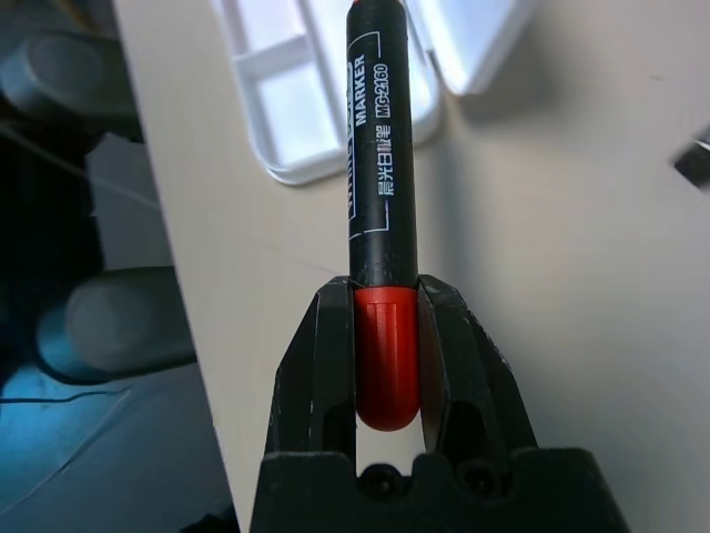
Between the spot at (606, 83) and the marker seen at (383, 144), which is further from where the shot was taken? The spot at (606, 83).
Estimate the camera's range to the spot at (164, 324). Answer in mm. 372 mm.
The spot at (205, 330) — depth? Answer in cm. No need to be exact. 21 cm.
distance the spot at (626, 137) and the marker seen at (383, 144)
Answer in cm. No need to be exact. 12 cm.
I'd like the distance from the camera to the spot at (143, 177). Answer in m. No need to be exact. 1.02 m.
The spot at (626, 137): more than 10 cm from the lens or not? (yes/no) Yes.
